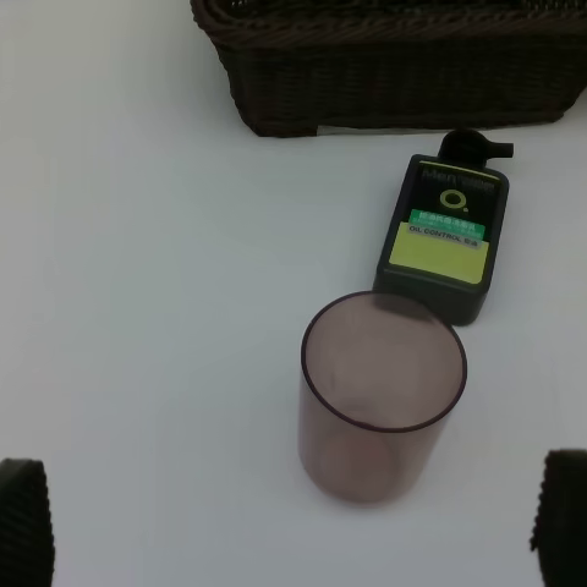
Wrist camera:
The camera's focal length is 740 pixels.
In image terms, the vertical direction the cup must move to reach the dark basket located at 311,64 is up.
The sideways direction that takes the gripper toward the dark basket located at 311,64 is right.
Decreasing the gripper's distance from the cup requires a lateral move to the right.
